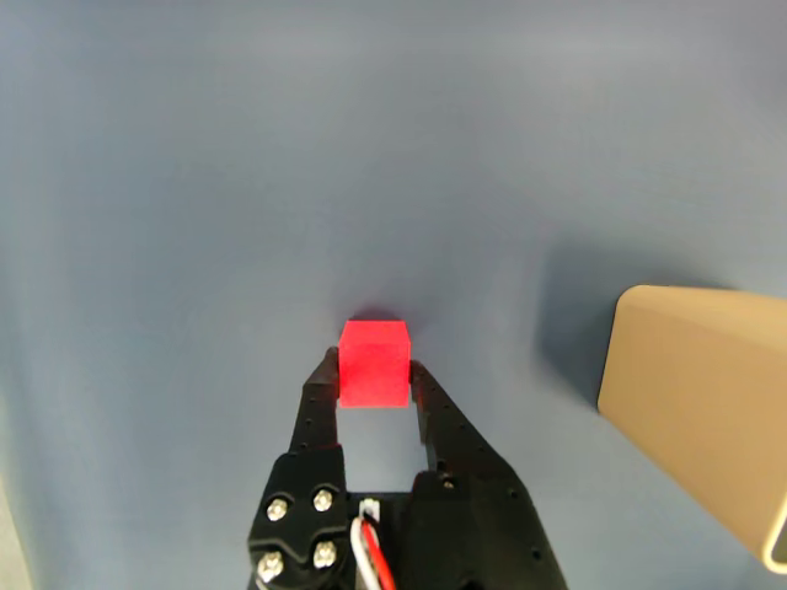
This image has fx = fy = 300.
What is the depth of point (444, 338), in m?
0.147
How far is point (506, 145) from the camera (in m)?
0.129
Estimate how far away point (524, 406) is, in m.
0.151
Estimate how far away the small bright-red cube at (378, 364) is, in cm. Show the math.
True span ≈ 2.9 cm
Edge pixels: (340, 364), (408, 364)
Span in the image = 408 - 340 = 68 px
Depth = focal length · true span / span in the image = 300 · 2.9 / 68 = 12.8 cm
